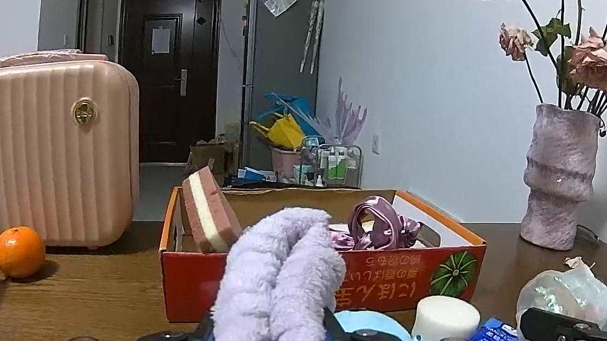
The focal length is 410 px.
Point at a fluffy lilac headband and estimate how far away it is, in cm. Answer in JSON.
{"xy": [278, 303], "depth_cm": 12.5}
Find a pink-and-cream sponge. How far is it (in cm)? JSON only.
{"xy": [211, 211], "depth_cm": 35.2}
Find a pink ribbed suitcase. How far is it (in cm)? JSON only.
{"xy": [28, 152], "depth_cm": 42.4}
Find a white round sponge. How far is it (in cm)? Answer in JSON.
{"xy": [444, 316], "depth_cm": 32.5}
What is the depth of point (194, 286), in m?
0.345
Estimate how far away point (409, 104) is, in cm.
160.3
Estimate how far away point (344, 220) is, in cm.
59.6
